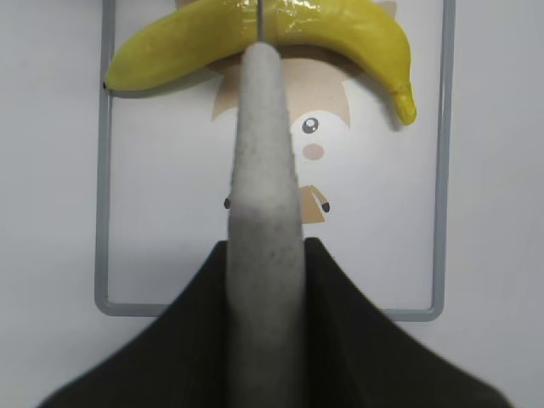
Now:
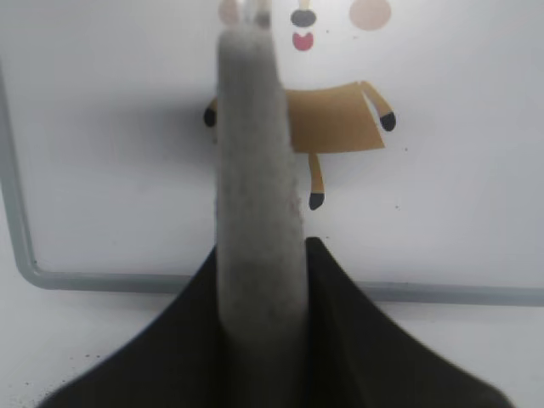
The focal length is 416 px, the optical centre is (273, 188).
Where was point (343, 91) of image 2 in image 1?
[301, 190]
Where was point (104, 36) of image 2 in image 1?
[174, 161]
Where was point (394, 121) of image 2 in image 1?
[329, 207]
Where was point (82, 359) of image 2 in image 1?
hidden
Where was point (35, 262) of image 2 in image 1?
[107, 297]
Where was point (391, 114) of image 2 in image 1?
[327, 203]
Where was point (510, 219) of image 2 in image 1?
[398, 264]
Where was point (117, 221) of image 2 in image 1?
[165, 267]
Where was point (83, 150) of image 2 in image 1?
[152, 223]
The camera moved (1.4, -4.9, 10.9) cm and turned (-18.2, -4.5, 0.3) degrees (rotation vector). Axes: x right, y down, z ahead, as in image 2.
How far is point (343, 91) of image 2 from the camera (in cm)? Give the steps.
Same point in image 1: (301, 190)
Lens distortion: small
Corrected for the turn = (301, 190) rotated by (18.2, 4.5, -0.3) degrees = (336, 53)
Parallax in y = 53 - 91 = -38 px
Pixels from centre = 53 - 188 = -135 px
Depth = (focal length × move down - pixels from centre × move ahead) / parallax = (416 × (-4.9) - (-135) × 10.9) / (-38) = (-2038.4 - (-1471.5)) / (-38) = -566.9 / (-38) = 14.9 cm
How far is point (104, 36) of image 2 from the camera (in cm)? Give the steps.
Same point in image 1: (174, 161)
Lens distortion: small
Corrected for the turn = (174, 161) rotated by (18.2, 4.5, -0.3) degrees = (202, 23)
Parallax in x = 202 - 104 = 98 px
Pixels from centre = 202 - 273 = -71 px
Depth = (focal length × move right - pixels from centre × move ahead) / parallax = (416 × 1.4 - (-71) × 10.9) / 98 = (582.4 - (-773.9)) / 98 = 1356.3 / 98 = 13.8 cm
